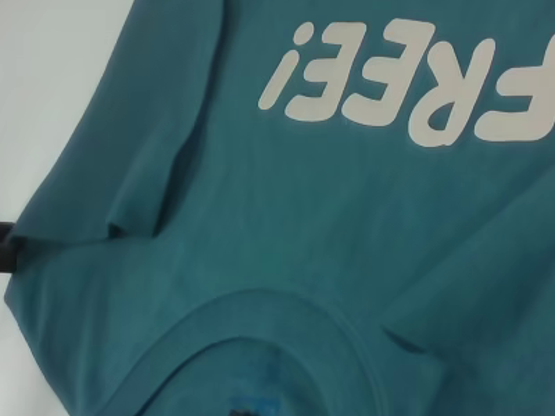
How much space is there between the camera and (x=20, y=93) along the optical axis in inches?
26.85

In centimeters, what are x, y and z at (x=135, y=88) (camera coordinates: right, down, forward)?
(-9.1, -7.7, 54.5)

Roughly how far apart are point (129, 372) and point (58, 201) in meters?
0.16

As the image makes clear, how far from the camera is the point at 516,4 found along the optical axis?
36.2cm

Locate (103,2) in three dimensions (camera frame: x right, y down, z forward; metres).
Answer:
(-0.130, -0.154, 0.642)

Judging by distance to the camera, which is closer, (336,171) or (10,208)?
(336,171)

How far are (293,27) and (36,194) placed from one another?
22.8 cm

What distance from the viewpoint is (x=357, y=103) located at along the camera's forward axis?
406 millimetres

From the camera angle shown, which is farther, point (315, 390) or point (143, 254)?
point (143, 254)

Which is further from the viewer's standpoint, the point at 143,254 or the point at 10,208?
the point at 10,208

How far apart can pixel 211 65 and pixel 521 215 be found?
0.785ft

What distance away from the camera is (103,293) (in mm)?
490

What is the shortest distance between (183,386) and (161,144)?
15.1 centimetres

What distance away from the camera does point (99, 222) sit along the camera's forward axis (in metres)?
0.51

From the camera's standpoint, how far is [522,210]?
31.7cm

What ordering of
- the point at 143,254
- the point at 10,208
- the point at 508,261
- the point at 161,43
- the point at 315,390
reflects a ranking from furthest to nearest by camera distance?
the point at 10,208 → the point at 161,43 → the point at 143,254 → the point at 315,390 → the point at 508,261

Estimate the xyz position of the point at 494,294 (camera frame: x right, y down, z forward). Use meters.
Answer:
(0.081, 0.032, 0.311)

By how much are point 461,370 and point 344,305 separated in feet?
0.22

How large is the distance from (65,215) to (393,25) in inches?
9.91

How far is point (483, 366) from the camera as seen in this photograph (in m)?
0.31

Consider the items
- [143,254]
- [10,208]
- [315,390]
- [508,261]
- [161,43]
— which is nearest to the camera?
[508,261]

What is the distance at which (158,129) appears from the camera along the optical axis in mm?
507

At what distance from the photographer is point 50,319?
1.695 feet
